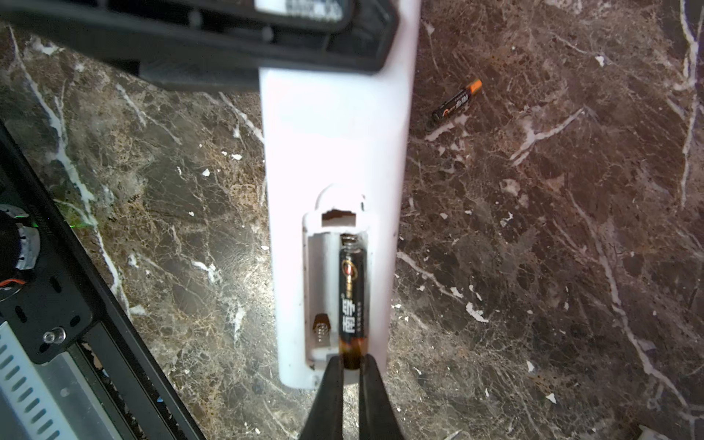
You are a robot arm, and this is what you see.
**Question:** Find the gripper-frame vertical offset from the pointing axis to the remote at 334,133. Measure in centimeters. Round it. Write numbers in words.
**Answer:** Up eight centimetres

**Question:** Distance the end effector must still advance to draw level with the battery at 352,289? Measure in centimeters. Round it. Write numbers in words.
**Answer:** One centimetre

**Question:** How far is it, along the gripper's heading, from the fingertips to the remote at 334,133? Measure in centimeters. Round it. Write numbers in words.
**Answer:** Two centimetres

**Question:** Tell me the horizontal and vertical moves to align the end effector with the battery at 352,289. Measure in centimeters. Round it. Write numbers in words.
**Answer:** Right zero centimetres, up three centimetres

